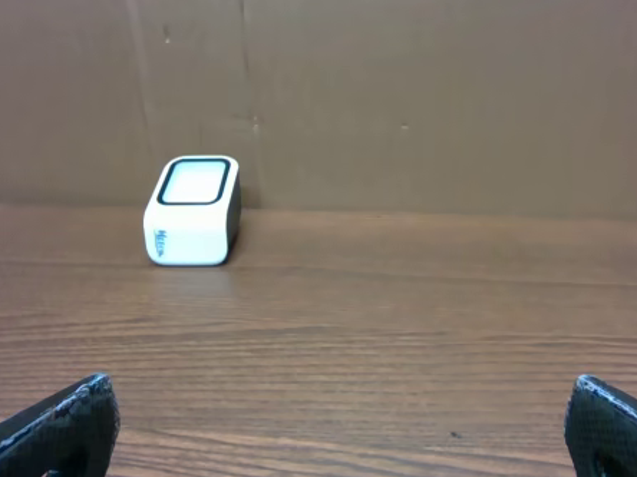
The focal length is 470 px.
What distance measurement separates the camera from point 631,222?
0.57 metres

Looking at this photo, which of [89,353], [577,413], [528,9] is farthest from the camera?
[528,9]

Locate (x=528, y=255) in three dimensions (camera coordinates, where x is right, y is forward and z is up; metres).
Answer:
(0.234, 0.506, -0.019)

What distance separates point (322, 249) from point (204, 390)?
0.761 feet

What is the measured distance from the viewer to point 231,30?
1.822ft

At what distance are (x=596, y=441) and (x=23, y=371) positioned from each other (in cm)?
41.6

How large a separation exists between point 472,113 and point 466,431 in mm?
385

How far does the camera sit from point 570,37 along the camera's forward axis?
0.50 m

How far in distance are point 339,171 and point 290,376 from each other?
1.059 ft

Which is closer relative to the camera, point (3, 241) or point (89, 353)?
point (89, 353)

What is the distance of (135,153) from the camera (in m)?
0.65

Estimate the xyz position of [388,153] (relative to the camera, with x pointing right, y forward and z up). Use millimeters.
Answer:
(90, 592, 109)

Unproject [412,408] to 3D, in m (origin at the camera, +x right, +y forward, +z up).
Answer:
(0.066, 0.324, -0.119)

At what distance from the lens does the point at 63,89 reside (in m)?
0.62

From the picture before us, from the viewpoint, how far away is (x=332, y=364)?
1.209ft

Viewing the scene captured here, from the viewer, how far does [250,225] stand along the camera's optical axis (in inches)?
23.81

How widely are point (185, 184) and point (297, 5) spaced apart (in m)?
0.24

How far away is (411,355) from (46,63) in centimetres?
58.4

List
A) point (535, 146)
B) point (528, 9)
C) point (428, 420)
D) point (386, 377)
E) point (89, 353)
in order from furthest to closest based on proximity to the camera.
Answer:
point (535, 146), point (528, 9), point (89, 353), point (386, 377), point (428, 420)

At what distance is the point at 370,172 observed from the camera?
60.7cm

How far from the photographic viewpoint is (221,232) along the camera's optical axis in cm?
49.5

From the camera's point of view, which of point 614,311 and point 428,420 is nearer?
point 428,420

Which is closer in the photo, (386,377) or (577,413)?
(577,413)
